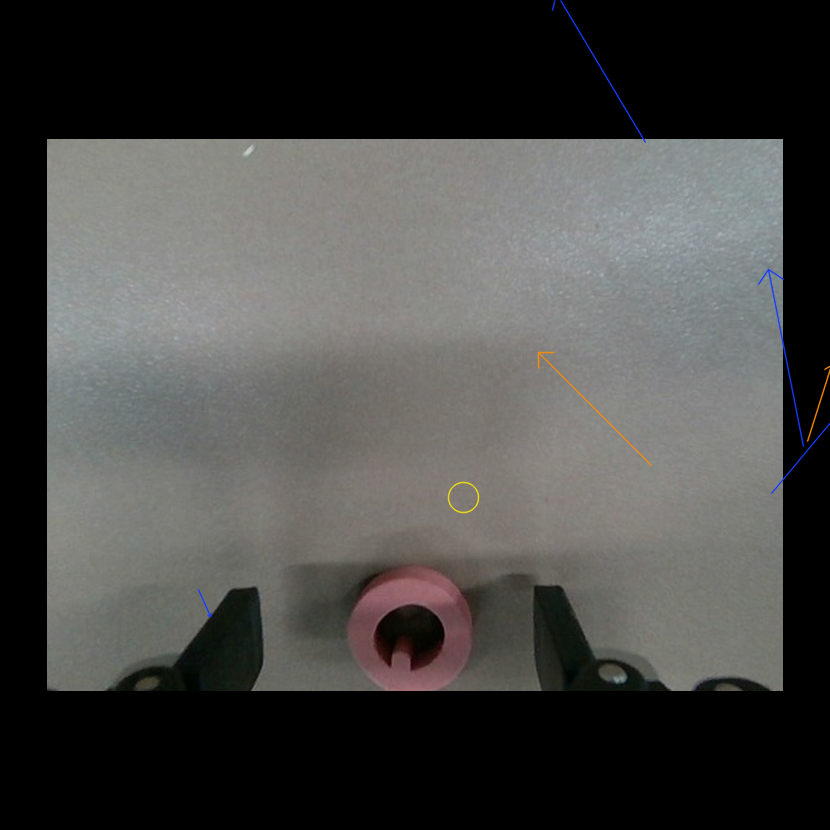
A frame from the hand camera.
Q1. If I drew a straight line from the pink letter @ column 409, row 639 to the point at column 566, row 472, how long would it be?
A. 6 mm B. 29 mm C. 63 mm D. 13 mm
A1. C.

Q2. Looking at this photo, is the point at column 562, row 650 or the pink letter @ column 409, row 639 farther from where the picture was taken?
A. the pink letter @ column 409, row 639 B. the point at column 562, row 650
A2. A.

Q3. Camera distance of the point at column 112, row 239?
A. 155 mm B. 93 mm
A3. A.

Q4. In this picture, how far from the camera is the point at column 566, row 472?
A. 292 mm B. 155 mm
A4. B.

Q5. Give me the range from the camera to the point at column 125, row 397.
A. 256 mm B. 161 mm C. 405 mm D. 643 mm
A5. B.

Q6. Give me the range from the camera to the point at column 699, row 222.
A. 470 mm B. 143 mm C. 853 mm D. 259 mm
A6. B.

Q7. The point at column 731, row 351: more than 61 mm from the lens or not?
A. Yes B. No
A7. A.

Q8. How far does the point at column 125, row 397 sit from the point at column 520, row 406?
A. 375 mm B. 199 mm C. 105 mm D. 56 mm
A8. C.

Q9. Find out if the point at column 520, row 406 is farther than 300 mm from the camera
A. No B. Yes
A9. A.

